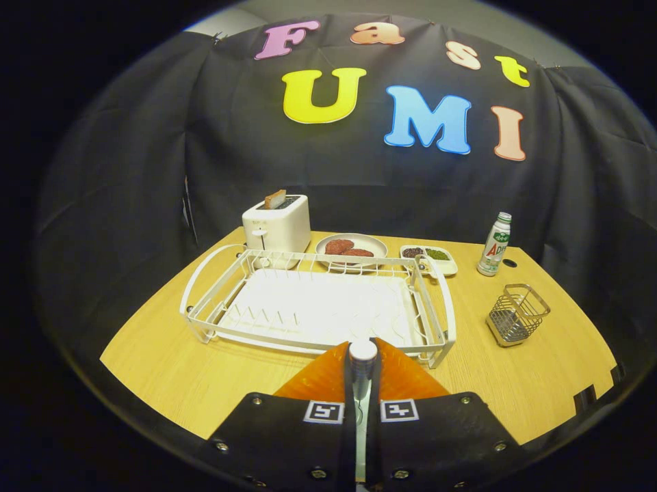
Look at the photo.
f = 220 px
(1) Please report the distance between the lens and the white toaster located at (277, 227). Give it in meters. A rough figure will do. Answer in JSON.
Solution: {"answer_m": 0.49}
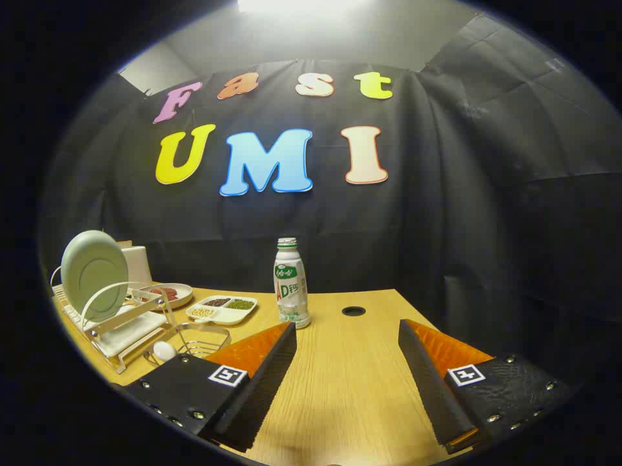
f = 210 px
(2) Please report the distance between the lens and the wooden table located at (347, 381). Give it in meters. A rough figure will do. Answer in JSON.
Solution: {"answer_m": 0.18}
